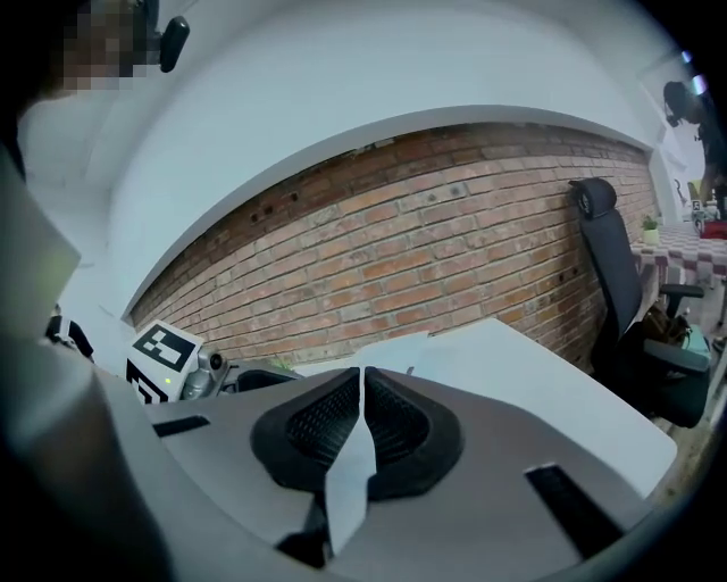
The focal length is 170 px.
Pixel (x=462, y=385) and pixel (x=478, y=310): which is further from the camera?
pixel (x=478, y=310)
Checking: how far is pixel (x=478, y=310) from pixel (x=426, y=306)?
about 19.1 centimetres
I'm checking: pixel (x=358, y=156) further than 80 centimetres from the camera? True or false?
false
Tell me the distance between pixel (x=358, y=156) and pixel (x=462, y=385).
about 72.7 centimetres
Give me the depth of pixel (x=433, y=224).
about 51.5 centimetres
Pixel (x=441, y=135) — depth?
about 45.6 centimetres
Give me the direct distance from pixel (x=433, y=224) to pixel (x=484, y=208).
about 19.3 centimetres
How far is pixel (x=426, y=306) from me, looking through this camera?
about 55.0 centimetres
